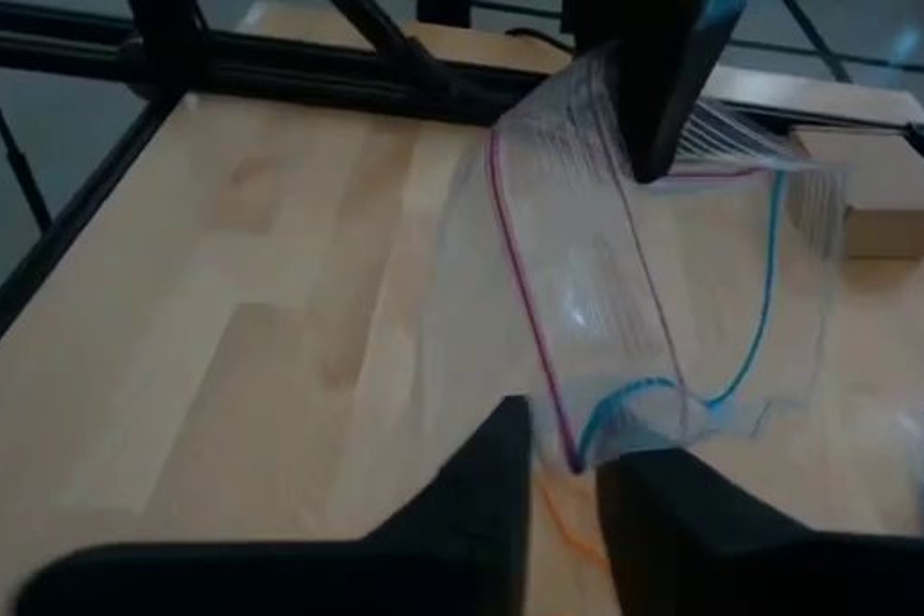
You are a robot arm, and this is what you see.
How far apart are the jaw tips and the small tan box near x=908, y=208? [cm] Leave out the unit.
44.5
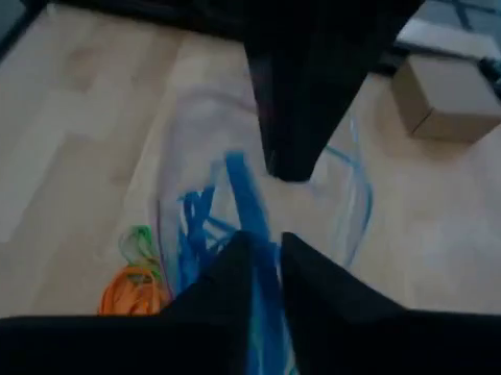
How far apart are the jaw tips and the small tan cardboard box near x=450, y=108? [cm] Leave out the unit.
42.6
